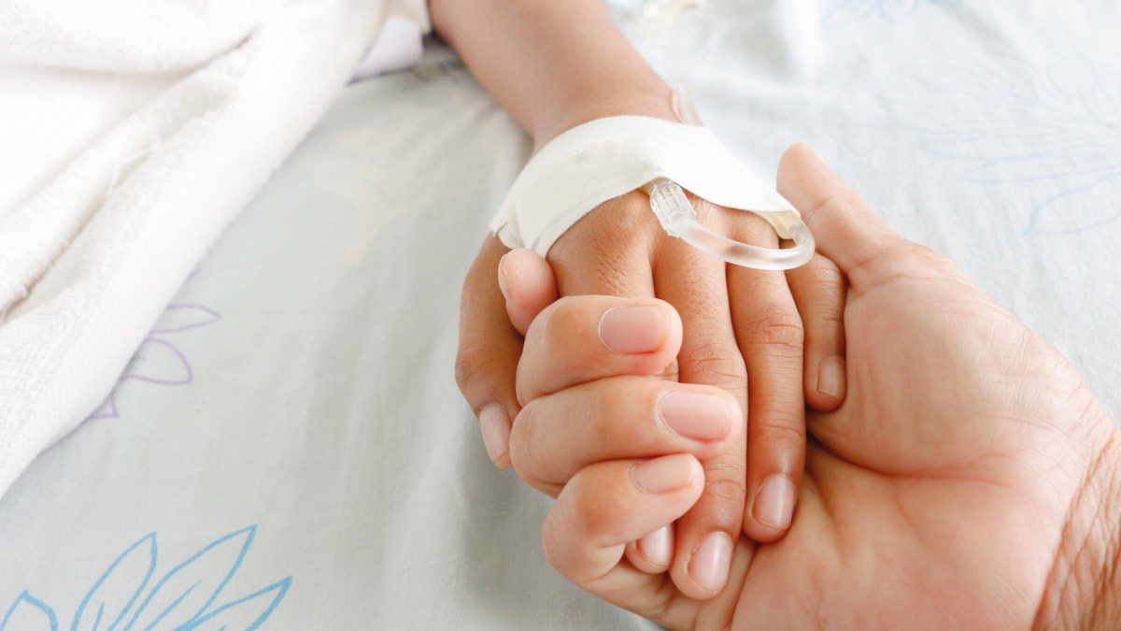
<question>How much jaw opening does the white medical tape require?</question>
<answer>21 mm.</answer>
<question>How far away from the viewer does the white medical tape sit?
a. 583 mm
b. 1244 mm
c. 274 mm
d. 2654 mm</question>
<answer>c</answer>
